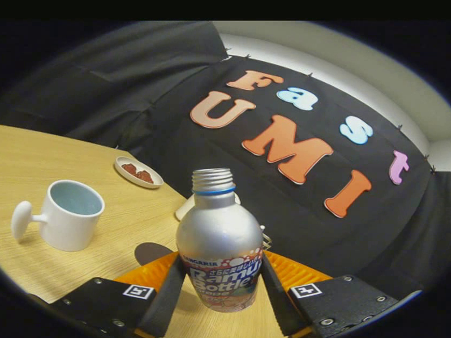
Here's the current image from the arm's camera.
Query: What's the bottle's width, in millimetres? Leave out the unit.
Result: 59
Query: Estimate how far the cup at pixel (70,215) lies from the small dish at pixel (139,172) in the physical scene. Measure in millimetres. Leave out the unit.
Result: 475
